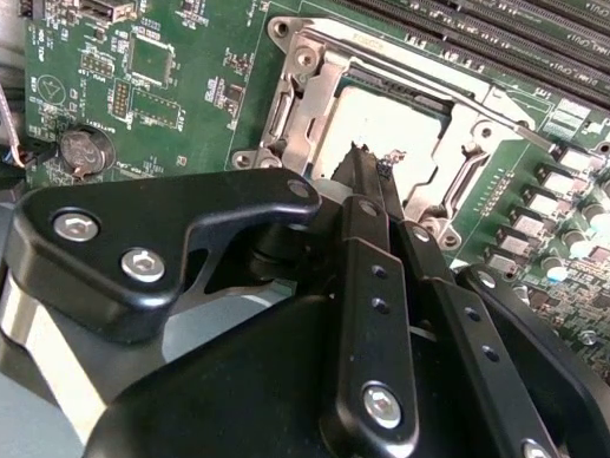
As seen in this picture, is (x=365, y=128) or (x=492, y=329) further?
(x=365, y=128)

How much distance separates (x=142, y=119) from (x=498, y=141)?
14.2cm

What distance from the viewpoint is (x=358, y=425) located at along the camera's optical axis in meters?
0.061

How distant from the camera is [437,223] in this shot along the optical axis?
7.48 inches

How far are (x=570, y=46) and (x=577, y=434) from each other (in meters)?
0.120

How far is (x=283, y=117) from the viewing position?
0.174m

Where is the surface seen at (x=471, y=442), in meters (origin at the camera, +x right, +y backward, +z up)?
(0.026, -0.072, -0.033)

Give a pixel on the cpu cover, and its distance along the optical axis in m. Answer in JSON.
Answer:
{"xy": [307, 82], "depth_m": 0.165}

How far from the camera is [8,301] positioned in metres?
0.077

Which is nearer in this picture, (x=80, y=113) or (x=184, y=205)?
(x=184, y=205)

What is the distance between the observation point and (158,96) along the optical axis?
0.188m

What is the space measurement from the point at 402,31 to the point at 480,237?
92 mm

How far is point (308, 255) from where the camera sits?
0.113 meters

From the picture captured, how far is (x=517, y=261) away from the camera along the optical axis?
0.197m

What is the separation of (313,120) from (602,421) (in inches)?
5.02

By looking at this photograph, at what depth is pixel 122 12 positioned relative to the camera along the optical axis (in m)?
0.164

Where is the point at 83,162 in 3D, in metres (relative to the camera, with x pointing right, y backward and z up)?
(-0.096, -0.205, 0.029)

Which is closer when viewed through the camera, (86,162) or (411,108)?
(411,108)
